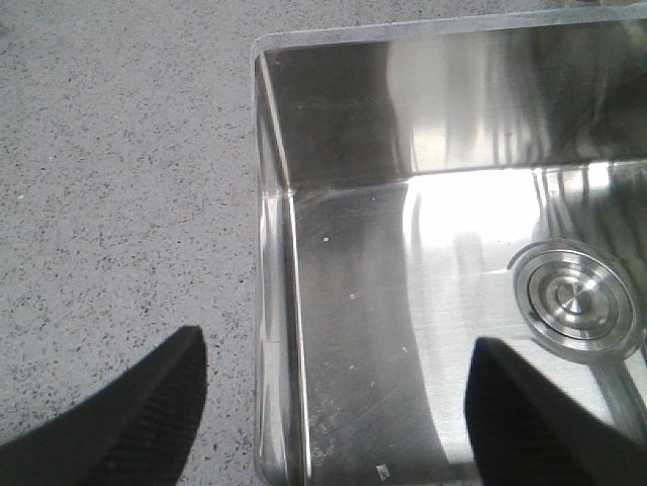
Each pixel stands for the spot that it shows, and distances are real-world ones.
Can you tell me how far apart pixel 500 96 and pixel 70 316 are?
0.42m

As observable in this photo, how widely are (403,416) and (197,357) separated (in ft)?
1.23

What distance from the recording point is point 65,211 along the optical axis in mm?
321

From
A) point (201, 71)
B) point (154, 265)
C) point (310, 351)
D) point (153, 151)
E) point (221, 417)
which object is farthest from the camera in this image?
point (310, 351)

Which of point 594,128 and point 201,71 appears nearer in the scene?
point 201,71

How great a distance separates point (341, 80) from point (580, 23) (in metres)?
0.21

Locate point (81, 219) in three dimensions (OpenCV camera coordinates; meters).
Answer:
(-0.145, -0.001, 0.317)

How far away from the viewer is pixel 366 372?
457mm

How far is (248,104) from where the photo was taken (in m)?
0.37

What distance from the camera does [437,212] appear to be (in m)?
0.55

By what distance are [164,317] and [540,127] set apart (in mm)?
432

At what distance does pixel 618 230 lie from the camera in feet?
1.76

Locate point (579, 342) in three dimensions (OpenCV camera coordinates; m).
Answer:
(0.253, 0.115, 0.476)

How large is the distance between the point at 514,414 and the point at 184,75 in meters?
0.35

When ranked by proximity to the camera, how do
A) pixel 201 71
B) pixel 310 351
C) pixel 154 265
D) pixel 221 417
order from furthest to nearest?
pixel 310 351 > pixel 201 71 > pixel 154 265 > pixel 221 417

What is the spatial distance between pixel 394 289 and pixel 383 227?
0.07 meters

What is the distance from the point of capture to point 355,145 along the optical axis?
20.32 inches

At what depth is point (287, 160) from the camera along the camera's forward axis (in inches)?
20.46

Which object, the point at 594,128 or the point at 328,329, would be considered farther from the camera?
the point at 594,128

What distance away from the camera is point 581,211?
54.9cm

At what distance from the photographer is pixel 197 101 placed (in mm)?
371

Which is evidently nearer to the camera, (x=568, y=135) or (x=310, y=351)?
(x=310, y=351)

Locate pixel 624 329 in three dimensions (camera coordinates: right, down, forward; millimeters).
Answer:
(300, 104, 483)
